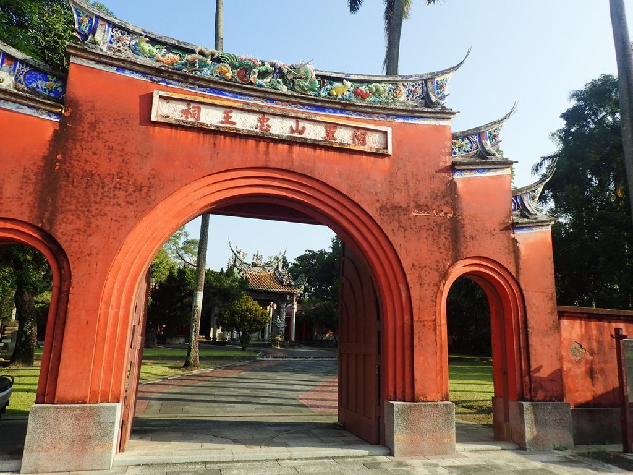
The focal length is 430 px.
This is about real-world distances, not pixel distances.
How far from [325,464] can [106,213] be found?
4.13 meters

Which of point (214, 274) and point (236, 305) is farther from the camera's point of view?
point (214, 274)

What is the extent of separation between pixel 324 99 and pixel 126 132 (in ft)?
9.37

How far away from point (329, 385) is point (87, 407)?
10.4m

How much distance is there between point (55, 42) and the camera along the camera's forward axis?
10148 millimetres

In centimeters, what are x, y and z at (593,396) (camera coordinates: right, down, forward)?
(439, 252, 686)

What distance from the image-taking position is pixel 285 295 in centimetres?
3262

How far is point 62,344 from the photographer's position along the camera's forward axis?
16.3ft

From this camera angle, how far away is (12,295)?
59.4ft

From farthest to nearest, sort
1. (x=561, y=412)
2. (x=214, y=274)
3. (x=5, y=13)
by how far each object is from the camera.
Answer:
(x=214, y=274), (x=5, y=13), (x=561, y=412)

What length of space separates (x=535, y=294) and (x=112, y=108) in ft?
22.1

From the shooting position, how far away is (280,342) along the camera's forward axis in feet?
109

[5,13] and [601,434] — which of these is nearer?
[601,434]

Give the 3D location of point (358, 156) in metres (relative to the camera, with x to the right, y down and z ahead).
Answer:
(0.64, -1.23, 6.61)

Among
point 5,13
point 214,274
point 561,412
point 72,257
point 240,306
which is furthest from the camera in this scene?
point 214,274

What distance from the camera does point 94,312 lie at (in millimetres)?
5105

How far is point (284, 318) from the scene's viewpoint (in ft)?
109

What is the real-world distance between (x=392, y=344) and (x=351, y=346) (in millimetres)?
1374

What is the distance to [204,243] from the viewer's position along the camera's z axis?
47.9ft

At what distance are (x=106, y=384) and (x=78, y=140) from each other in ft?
9.98

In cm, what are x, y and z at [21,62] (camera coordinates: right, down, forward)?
(-377, -224, 553)

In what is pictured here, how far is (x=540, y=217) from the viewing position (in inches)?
277

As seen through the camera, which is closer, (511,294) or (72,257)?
(72,257)
